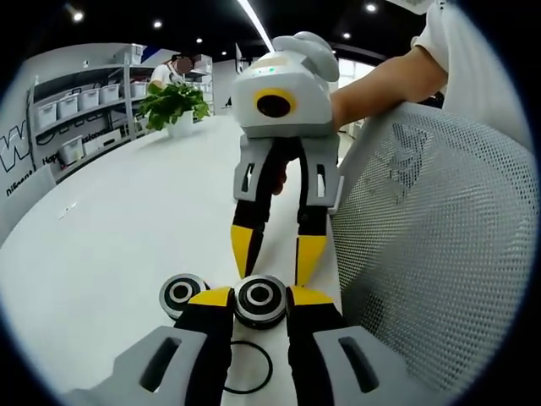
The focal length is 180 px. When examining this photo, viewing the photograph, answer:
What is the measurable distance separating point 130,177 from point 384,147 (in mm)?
556

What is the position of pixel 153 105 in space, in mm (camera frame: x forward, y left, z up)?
(588, 515, 459)

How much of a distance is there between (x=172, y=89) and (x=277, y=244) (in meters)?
0.849

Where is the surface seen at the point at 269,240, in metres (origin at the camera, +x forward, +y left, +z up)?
(0.196, -0.002, -0.037)

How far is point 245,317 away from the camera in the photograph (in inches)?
4.30

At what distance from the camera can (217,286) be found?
5.73 inches

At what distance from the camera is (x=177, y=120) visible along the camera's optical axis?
684 mm

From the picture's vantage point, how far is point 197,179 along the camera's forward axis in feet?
1.095

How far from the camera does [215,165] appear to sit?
1.301 ft

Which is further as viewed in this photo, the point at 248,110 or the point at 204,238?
the point at 204,238

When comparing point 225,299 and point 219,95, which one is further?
point 219,95

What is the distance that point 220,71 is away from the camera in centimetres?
428.2

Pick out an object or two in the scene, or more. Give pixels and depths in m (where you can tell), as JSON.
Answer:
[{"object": "wheel", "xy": [259, 299], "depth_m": 0.119}, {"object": "thin black rubber ring", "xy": [246, 368]}]

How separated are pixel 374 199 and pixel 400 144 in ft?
0.262

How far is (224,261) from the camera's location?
17.0 centimetres

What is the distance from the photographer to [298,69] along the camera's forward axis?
0.277 ft

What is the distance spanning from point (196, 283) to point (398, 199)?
0.698 feet

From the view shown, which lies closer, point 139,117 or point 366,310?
point 366,310
